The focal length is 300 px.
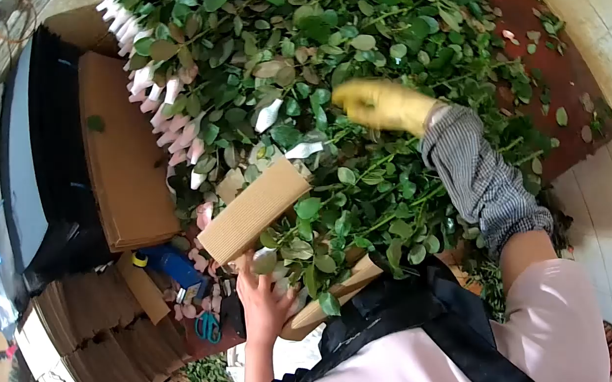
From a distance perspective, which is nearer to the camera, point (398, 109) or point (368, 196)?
point (398, 109)

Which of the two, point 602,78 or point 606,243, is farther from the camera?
point 606,243

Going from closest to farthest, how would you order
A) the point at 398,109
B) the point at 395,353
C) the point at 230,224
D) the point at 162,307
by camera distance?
the point at 395,353, the point at 398,109, the point at 230,224, the point at 162,307

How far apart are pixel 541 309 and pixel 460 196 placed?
0.745 feet

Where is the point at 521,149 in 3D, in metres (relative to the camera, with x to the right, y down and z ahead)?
(0.418, -0.085, 0.480)

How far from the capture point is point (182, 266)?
2.353ft

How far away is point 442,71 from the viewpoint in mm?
621

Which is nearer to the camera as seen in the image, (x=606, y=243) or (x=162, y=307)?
(x=162, y=307)

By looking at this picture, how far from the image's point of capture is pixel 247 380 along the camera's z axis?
17.16 inches

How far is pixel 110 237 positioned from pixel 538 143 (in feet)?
3.11

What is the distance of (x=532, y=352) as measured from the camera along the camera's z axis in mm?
146

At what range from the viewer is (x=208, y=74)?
1.872ft

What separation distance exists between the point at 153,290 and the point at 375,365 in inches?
23.65

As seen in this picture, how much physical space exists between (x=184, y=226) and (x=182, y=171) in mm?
139

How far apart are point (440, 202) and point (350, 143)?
0.761ft

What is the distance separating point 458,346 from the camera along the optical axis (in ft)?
0.64

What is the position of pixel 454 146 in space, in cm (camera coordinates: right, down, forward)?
(18.8, -5.9, 35.2)

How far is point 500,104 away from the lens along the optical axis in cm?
59.2

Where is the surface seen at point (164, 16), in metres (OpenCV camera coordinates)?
(-0.350, -0.402, 0.569)

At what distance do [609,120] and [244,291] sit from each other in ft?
3.45

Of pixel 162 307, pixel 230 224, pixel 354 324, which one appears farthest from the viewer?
pixel 162 307

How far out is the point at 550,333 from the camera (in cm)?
14.8

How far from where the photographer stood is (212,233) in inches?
20.13
